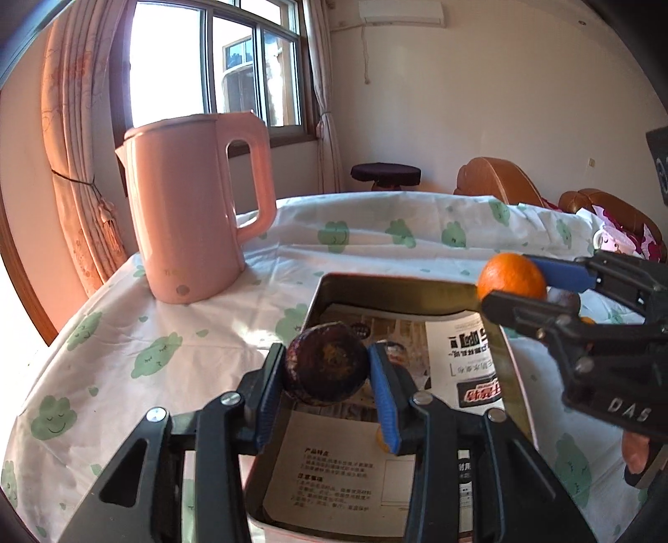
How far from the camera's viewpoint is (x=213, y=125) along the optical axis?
0.707 ft

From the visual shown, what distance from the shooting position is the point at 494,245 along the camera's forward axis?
0.345 metres

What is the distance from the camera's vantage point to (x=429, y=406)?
2.80 inches

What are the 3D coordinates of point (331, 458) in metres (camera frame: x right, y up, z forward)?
(0.003, -0.107, 0.133)

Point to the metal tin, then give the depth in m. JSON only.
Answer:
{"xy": [401, 288], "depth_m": 0.220}

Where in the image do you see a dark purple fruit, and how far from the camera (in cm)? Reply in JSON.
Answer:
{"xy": [327, 369], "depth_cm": 10.1}

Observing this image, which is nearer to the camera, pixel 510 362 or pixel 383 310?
pixel 510 362

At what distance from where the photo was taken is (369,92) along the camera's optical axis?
6.192 ft

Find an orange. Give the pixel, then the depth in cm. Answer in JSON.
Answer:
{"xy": [511, 275], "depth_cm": 10.7}

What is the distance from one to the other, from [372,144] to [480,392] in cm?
250.5

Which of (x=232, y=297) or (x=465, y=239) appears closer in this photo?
(x=232, y=297)

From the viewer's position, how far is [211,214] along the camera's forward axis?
261mm

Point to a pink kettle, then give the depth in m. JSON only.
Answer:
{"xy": [191, 208], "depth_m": 0.240}

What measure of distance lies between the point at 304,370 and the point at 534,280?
0.125 meters

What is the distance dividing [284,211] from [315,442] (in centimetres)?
31.9

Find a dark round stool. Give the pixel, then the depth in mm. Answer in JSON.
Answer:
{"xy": [385, 173], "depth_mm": 1824}

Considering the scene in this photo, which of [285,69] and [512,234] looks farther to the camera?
[285,69]

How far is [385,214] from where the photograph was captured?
371 mm

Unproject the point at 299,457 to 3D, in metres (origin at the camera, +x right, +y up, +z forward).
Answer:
(-0.017, -0.108, 0.134)

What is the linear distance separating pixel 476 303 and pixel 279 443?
0.199 metres

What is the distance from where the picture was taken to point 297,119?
1847mm

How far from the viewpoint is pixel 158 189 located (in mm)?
210

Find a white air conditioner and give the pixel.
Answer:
(401, 9)
